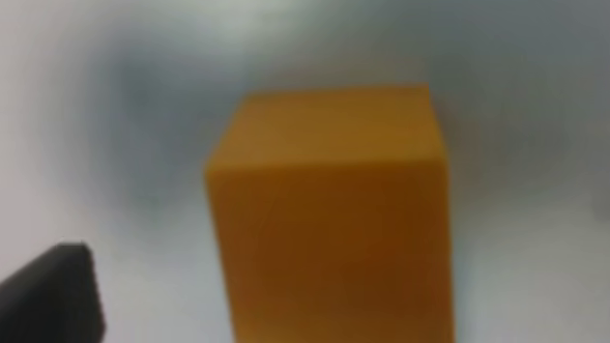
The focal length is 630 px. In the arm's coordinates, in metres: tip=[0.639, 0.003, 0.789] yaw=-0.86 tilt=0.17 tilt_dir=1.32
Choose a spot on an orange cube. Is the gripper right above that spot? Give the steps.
Orange cube: pixel (335, 209)
Where the gripper would land: (345, 256)
Error right in the image ≈ -0.002 m
Error up in the image ≈ 0.010 m
Image right, in the arm's axes = (cos(yaw), sin(yaw)) = (cos(-0.86), sin(-0.86)) = (0.652, -0.758)
Image up, in the arm's axes = (-sin(yaw), cos(yaw)) = (0.758, 0.652)
Move = error right × image right + error up × image up = -0.002 × (0.652, -0.758) + 0.010 × (0.758, 0.652) = (0.006, 0.008) m
Goal = tip + move = (0.639, 0.003) + (0.006, 0.008) = (0.645, 0.011) m
Distance to move = √(0.006² + 0.008²) = 0.010 m
Lined up (within 0.02 m)? 0.010 < 0.02, so yes
